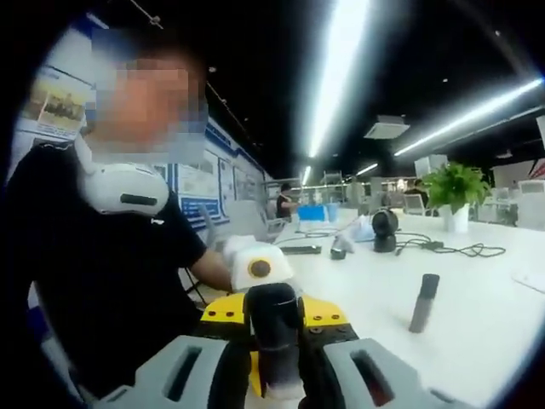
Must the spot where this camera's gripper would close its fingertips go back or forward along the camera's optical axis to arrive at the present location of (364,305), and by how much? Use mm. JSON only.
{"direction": "forward", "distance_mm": 124}

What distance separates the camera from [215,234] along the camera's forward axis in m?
1.855

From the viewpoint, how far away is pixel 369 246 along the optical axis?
61.2cm

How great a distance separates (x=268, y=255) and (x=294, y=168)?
5559 millimetres

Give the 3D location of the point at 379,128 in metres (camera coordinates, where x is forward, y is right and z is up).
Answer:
(3.136, 2.092, 1.742)

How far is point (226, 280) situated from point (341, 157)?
5510 mm

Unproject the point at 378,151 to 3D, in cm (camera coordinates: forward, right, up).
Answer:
(467.8, 295.0, 178.1)

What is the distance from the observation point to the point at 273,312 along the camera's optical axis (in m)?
0.093

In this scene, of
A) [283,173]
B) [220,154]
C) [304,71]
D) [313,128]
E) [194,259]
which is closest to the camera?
[194,259]

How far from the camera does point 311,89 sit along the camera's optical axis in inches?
91.28

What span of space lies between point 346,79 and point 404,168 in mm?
3479

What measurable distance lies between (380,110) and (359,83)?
0.981 meters

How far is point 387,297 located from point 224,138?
3386 mm

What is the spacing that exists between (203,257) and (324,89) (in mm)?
2742

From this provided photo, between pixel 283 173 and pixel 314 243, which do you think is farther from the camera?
pixel 283 173

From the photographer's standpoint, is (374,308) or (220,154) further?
(220,154)

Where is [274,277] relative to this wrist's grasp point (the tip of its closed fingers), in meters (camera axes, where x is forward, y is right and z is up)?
(0.100, -0.020, -0.034)

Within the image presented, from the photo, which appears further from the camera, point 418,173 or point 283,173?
point 283,173

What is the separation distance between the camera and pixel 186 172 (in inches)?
74.76

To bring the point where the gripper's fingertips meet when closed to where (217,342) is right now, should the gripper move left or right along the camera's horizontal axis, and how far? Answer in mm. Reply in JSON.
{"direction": "left", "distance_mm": 36}

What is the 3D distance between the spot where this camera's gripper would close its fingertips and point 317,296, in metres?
0.222

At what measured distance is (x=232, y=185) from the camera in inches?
131.20

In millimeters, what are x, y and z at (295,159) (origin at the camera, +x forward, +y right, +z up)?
(5566, 474, 1599)

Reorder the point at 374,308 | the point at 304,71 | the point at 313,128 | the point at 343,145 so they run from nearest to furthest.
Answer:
the point at 374,308 → the point at 304,71 → the point at 313,128 → the point at 343,145

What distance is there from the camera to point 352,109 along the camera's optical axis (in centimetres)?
284.8

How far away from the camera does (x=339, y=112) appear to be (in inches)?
117.24

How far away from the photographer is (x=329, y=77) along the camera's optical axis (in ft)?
6.282
